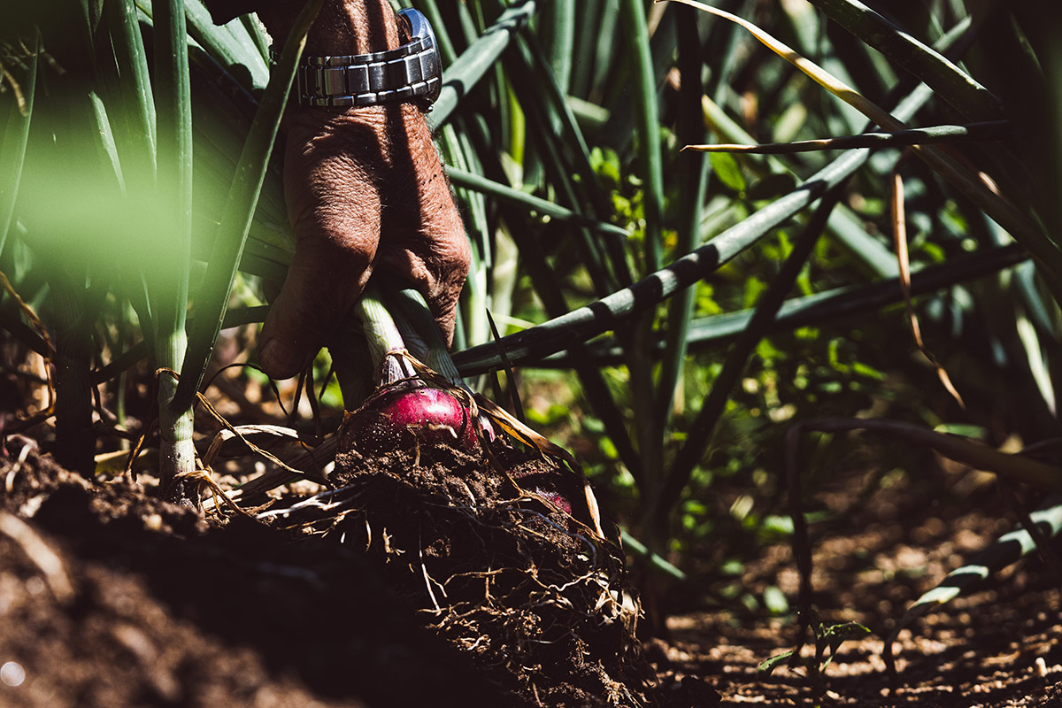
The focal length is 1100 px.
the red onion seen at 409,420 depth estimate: 51.2 centimetres
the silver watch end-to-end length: 7.2 centimetres
